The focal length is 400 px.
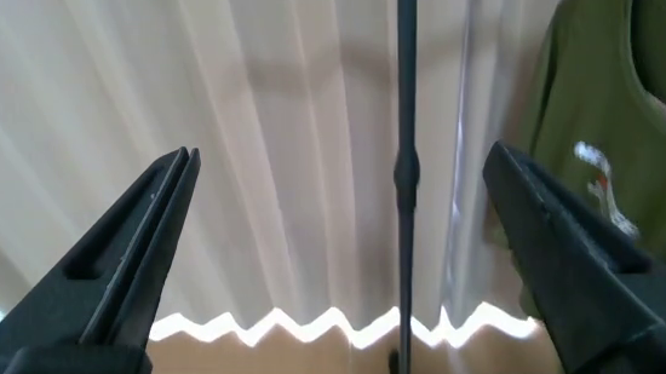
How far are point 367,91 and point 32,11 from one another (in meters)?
0.57

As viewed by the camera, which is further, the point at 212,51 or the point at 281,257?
the point at 281,257

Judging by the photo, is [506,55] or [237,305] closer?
[506,55]

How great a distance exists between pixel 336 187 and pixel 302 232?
0.16 metres

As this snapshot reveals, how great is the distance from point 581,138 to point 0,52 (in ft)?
3.03

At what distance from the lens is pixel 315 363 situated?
3.766 feet

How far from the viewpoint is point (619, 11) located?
39.6 cm

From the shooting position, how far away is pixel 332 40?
63.1 cm

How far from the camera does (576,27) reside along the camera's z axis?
44.7 cm

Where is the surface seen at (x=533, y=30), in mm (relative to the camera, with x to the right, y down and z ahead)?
(314, -245, 620)

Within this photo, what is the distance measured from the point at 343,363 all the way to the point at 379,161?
0.66 m

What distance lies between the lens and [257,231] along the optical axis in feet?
3.03

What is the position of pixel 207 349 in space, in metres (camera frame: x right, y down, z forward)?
(-0.389, 0.504, 1.212)

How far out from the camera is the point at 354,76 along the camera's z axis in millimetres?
672

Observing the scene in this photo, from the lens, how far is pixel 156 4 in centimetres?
59.2

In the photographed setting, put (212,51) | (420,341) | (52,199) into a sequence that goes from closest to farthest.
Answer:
(212,51) → (52,199) → (420,341)

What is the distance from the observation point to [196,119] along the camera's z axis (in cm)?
72.5

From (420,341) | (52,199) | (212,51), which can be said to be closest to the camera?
(212,51)

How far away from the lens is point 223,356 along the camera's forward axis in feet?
3.91

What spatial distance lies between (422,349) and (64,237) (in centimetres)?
100.3

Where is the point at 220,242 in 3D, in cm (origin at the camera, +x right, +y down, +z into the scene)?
(-27.4, 13.5, 95.4)

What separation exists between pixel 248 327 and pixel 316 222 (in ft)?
1.69

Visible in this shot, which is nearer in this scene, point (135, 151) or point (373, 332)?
point (135, 151)
